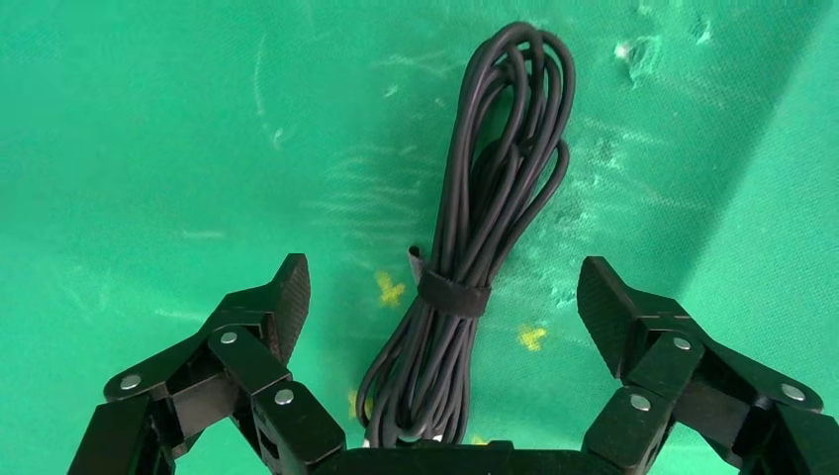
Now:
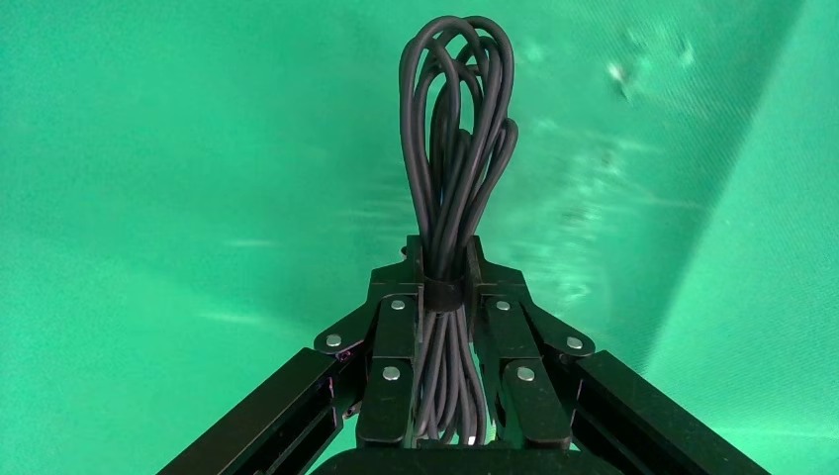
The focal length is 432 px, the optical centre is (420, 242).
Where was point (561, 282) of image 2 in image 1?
[551, 287]
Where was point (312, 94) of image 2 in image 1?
[269, 65]
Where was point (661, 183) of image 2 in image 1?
[666, 180]
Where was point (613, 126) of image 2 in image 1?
[616, 113]
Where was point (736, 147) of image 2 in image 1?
[753, 142]
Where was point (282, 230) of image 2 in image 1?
[236, 222]
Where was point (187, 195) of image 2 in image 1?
[126, 179]
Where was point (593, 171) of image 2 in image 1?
[591, 165]
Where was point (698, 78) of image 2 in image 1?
[715, 60]
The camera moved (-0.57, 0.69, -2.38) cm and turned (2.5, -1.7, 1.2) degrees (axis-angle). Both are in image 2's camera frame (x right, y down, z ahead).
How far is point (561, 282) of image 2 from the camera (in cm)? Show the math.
Match in image 1: (551, 287)
Lens distortion: small
Corrected for the turn = (551, 287) rotated by (-2.5, 1.7, -1.2) degrees = (567, 304)
Parallax in y = 304 - 282 = 22 px
Pixels from centre = 304 - 242 = 62 px
Depth = (focal length * move down - pixels from centre * move ahead) / parallax = (432 * 0.69 - 62 * (-2.38)) / 22 = (298.08 - (-147.56)) / 22 = 445.64 / 22 = 20.3 cm
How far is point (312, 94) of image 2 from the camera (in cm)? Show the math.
Match in image 1: (269, 65)
Lens distortion: small
Corrected for the turn = (269, 65) rotated by (-2.5, 1.7, -1.2) degrees = (282, 91)
Parallax in x = 282 - 312 = -30 px
Pixels from centre = 282 - 420 = -138 px
Depth = (focal length * move right - pixels from centre * move ahead) / parallax = (432 * (-0.57) - (-138) * (-2.38)) / (-30) = (-246.24 - 328.44) / (-30) = -574.68 / (-30) = 19.2 cm
